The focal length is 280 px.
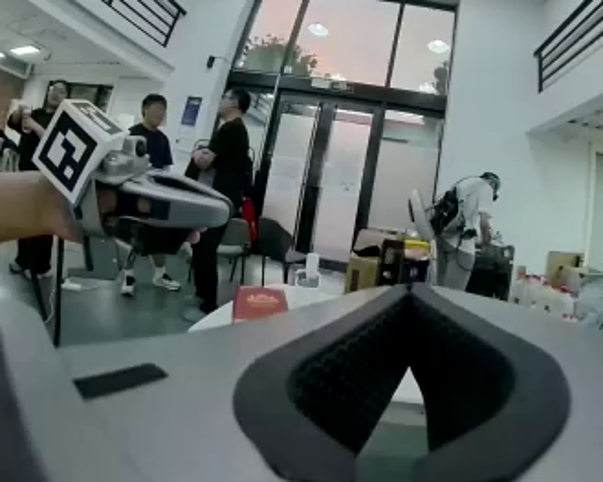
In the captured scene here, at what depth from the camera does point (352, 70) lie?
368.8 centimetres

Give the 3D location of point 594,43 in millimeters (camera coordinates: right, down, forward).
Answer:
(2930, -1899, 1256)

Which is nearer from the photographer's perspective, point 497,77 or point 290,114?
point 497,77

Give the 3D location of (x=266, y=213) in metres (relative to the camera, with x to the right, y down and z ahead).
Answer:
(-0.524, -0.399, 4.404)

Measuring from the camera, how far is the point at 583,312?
2.469 metres

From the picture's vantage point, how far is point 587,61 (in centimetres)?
127.8

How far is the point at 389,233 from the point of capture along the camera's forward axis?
148.42 inches

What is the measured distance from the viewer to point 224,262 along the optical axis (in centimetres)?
385.6

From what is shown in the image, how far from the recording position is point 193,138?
14.128ft

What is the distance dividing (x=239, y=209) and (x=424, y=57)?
11.685 feet

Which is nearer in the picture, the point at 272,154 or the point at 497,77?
the point at 497,77

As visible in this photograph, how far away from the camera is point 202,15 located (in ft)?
13.250

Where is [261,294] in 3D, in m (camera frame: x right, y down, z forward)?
(-0.151, 0.197, 1.129)

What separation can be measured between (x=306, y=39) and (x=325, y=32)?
331 millimetres

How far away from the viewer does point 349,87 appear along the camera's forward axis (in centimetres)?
366.3

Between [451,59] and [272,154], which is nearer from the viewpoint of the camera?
[451,59]

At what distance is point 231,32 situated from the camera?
12.808 ft

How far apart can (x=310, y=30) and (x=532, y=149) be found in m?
4.069

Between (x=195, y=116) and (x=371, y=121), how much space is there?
2.767 meters

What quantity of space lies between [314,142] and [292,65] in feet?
4.473

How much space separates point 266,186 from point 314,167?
78.8 centimetres
